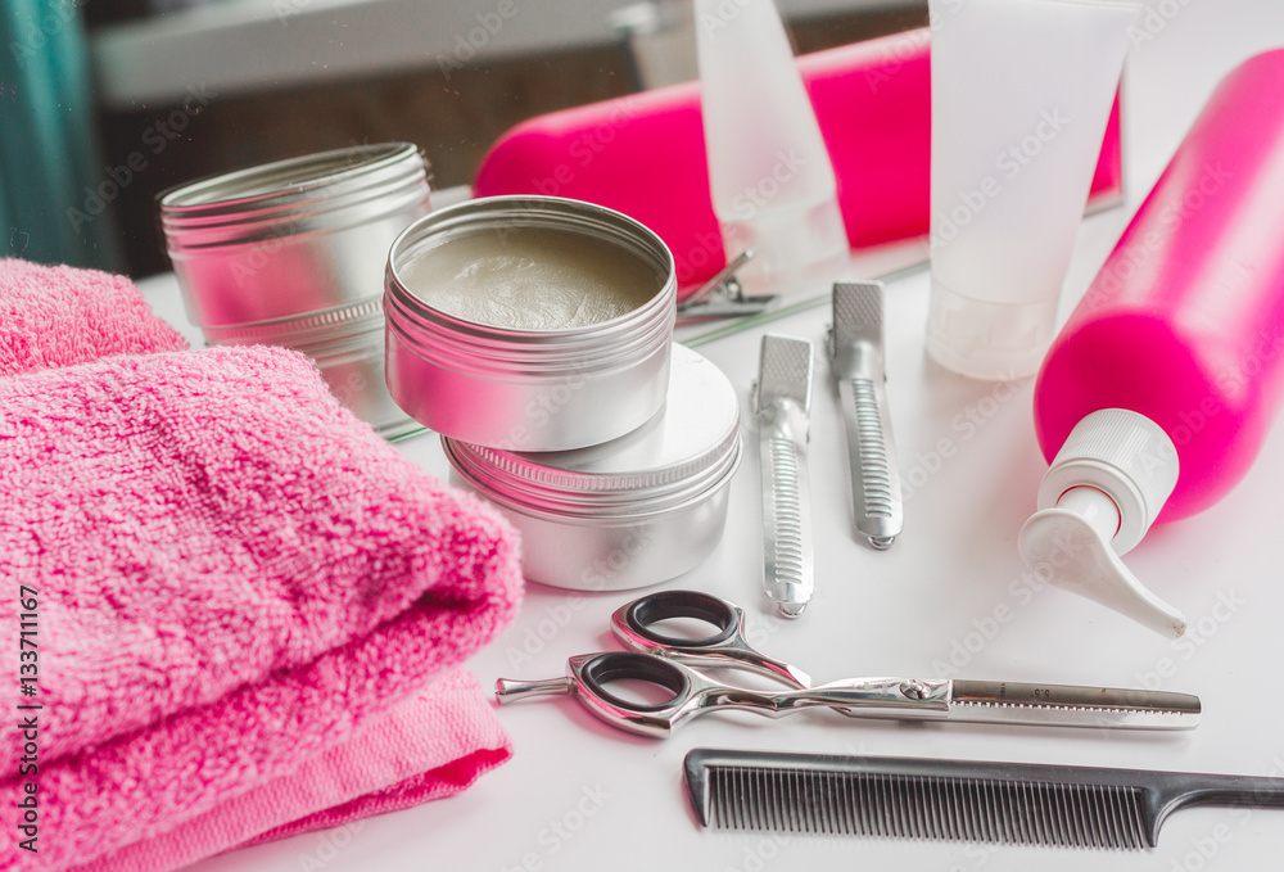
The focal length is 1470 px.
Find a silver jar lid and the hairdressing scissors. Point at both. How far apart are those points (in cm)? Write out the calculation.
Silver jar lid: pixel (624, 460), depth ≈ 35.1 cm
Hairdressing scissors: pixel (798, 683), depth ≈ 33.3 cm
Offset in the image plane ≈ 6.4 cm
Depth offset = 35.1 − 33.3 = 1.8 cm
Distance = √(offset in the image plane² + depth offset²) = √(6.4² + 1.8²) = 6.6 cm
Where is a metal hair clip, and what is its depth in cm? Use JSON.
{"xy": [785, 470], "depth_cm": 39.7}
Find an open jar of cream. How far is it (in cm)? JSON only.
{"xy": [528, 322], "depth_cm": 35.5}
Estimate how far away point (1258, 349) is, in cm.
36.9
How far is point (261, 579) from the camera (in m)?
0.278
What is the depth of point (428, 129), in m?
0.412
